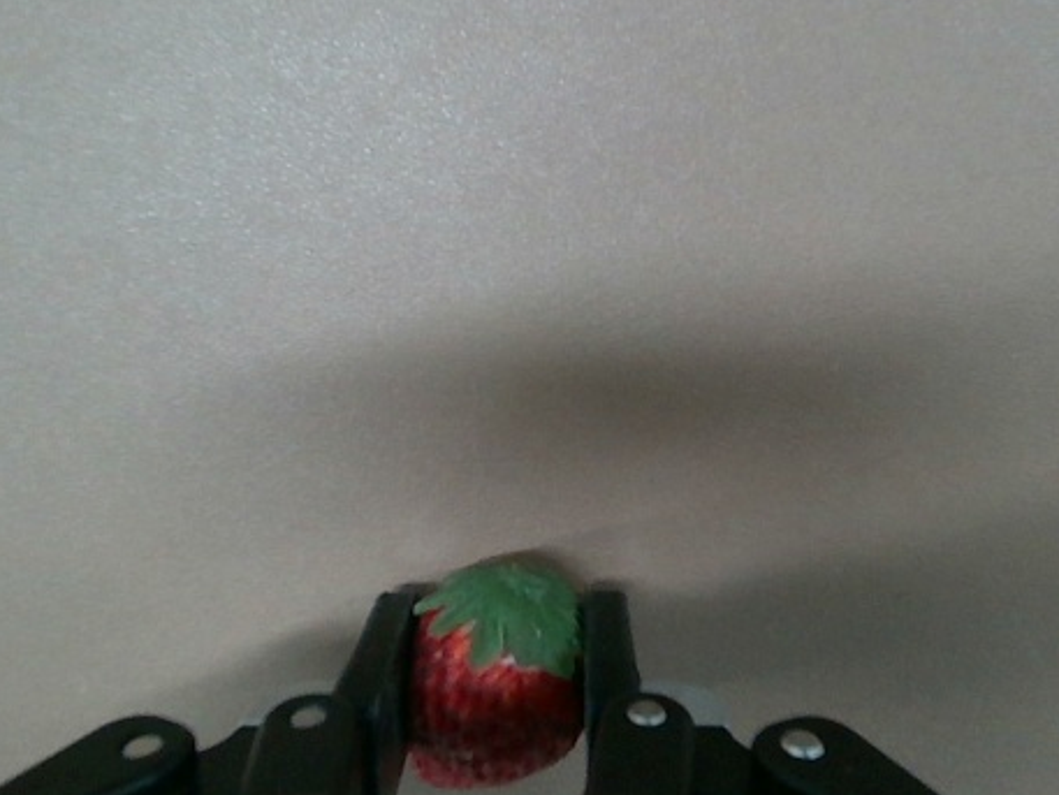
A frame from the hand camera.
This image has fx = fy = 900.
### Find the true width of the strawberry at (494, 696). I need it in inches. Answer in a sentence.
For the strawberry at (494, 696), the width is 1.0 in.

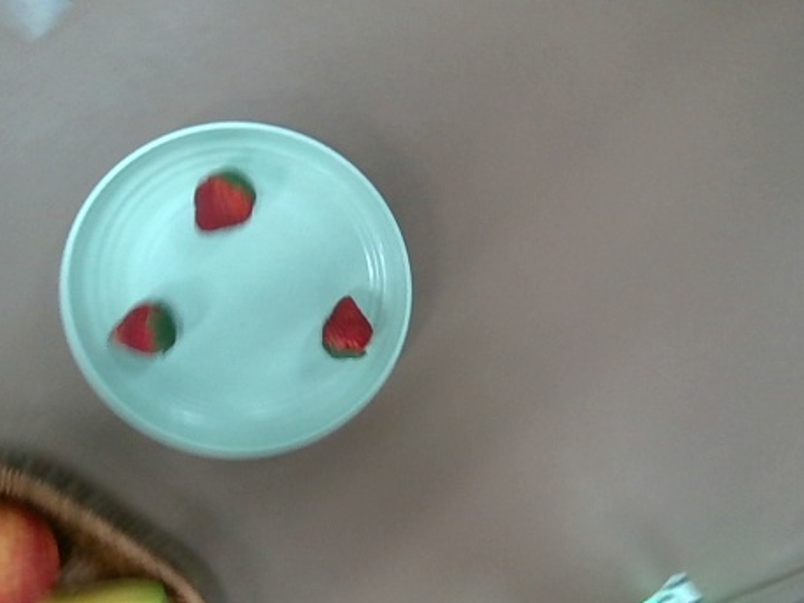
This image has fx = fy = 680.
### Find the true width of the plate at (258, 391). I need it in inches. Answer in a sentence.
For the plate at (258, 391), the width is 7.9 in.

